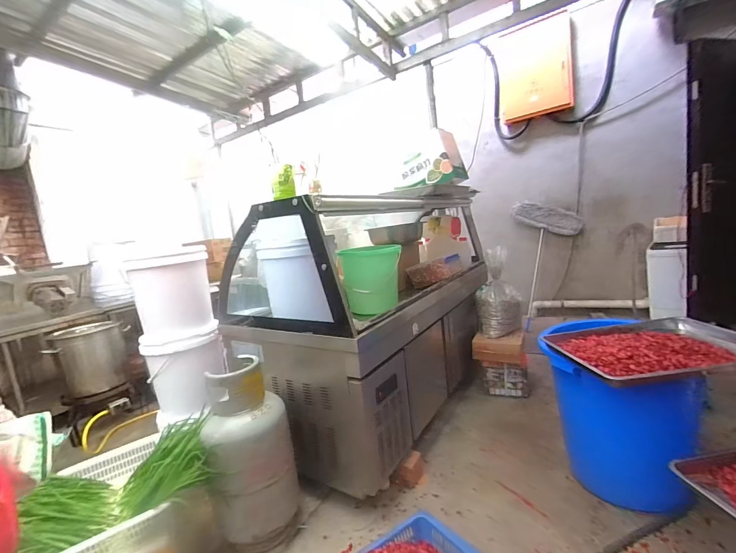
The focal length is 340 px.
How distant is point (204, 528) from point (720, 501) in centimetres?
157.2

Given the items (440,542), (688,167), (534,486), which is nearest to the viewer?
(440,542)

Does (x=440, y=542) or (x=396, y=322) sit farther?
(x=396, y=322)

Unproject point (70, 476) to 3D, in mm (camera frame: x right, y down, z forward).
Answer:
(-1178, 791, 1363)

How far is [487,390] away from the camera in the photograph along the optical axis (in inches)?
89.69

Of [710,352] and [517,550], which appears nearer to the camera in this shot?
[710,352]

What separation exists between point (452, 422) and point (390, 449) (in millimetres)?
670

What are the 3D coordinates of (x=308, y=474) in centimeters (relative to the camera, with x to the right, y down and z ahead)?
(-26.0, 87.2, 151.6)

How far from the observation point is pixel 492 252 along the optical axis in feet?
7.547

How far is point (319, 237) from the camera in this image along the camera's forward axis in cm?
120.1

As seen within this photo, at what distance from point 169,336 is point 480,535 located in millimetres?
1540

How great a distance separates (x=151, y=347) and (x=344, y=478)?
103.3cm

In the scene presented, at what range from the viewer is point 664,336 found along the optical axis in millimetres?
1153

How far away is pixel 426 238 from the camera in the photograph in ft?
9.413

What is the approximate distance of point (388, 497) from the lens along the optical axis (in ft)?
4.951

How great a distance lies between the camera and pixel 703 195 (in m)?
2.029

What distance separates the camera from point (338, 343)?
4.309ft

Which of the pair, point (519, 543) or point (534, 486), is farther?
point (534, 486)

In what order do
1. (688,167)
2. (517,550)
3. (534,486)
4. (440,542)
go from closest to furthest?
(440,542) → (517,550) → (534,486) → (688,167)

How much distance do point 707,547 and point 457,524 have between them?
0.839 meters

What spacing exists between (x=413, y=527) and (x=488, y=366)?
130.5cm

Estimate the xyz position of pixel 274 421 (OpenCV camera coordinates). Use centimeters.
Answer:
(-33.4, 52.0, 123.6)

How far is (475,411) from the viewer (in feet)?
6.590
